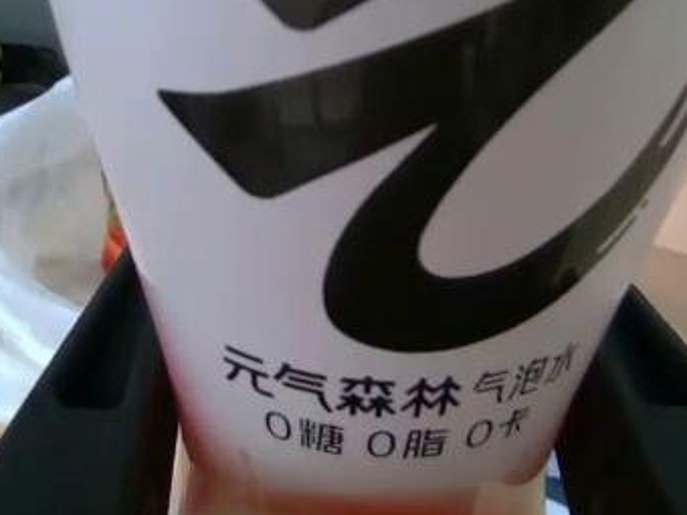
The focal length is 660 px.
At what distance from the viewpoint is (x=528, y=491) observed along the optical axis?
9.6 centimetres

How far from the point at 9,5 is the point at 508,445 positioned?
76.3 centimetres

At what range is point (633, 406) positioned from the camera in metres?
0.080

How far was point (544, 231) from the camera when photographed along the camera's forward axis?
6.2 centimetres

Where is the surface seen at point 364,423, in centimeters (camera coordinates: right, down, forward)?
(0.2, 1.9, 7.7)

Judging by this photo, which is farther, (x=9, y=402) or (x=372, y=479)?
(x=9, y=402)

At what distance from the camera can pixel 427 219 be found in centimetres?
5.9

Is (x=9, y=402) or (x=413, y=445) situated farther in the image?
(x=9, y=402)

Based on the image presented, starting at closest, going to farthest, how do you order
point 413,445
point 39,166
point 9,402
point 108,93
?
1. point 108,93
2. point 413,445
3. point 9,402
4. point 39,166

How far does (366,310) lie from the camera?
6.6 centimetres

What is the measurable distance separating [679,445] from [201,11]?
0.068 meters

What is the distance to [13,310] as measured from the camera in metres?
0.366

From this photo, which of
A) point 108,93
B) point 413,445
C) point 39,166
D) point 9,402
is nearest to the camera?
point 108,93

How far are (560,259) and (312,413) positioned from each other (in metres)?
0.033

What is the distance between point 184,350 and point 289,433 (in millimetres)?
16

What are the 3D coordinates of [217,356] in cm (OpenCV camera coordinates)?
(-1.5, 1.1, 7.6)

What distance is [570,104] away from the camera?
5.4 cm

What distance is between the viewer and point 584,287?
7.0cm

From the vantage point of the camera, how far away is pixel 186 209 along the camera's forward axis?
0.063 m

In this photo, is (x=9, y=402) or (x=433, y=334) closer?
(x=433, y=334)

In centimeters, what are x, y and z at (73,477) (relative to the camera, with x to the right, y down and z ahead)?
(-2.9, 2.4, 7.0)

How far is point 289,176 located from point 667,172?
0.036m
